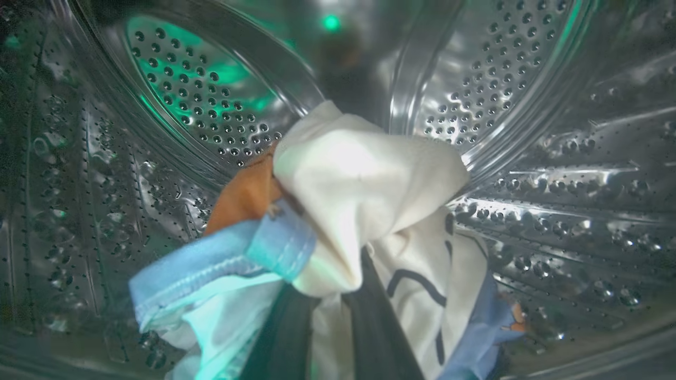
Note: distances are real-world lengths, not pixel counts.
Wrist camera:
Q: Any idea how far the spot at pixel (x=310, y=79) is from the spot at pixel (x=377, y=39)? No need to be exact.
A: About 7 cm
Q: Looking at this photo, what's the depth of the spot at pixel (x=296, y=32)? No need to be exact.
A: About 23 cm
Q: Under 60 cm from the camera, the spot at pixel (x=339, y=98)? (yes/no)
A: Yes
